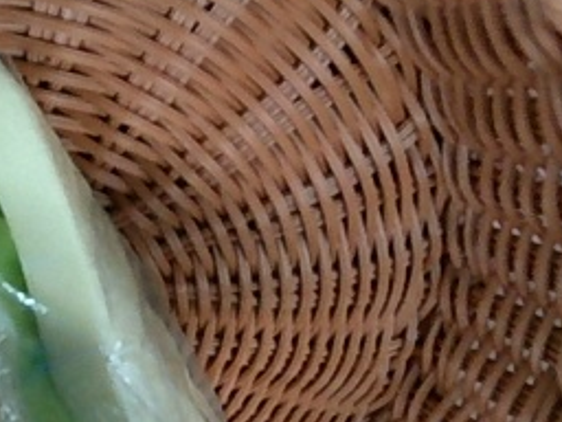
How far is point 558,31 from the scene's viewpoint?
5.62 inches

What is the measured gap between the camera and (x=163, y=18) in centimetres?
17.2

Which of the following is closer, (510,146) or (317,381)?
(510,146)

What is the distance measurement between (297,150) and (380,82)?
2.3 cm

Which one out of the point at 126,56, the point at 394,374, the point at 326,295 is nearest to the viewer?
the point at 126,56

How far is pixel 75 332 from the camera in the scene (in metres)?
0.149

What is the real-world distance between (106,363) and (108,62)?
6.4 cm

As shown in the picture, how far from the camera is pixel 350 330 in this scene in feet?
0.724

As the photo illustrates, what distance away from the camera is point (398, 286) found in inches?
8.52

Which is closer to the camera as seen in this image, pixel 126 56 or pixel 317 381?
pixel 126 56

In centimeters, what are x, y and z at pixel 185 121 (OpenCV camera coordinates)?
(-2.1, -1.9, 18.4)

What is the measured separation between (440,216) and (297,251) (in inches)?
1.42

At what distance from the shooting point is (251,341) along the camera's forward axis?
0.215 metres

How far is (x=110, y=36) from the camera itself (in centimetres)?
17.2

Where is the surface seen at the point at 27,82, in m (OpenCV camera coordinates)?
(-0.054, -0.027, 0.175)

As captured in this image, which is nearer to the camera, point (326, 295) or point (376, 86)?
point (376, 86)

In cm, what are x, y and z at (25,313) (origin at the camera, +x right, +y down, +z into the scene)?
(-4.6, 1.8, 14.8)

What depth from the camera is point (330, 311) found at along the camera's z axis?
8.51 inches

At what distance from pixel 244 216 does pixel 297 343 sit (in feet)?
0.136

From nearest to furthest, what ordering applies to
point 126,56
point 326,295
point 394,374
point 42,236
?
1. point 42,236
2. point 126,56
3. point 326,295
4. point 394,374

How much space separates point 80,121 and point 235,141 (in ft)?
0.112

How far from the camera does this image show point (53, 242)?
0.149m

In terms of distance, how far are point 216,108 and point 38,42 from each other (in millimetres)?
40
